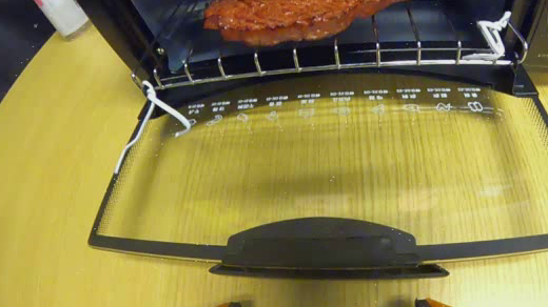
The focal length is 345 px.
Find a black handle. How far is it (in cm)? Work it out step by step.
Pixel: (328, 249)
Endpoints: (224, 248), (419, 248)
Size in pixels = 419 - 224 = 195 px
Physical size ≈ 10.9 cm
Depth = focal length * physical size / size in pixels = 345 * 10.9 / 195 = 19.3 cm
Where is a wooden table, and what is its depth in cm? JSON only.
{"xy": [38, 242], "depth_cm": 23.9}
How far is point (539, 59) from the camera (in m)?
0.185
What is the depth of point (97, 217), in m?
0.227
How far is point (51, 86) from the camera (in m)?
0.372
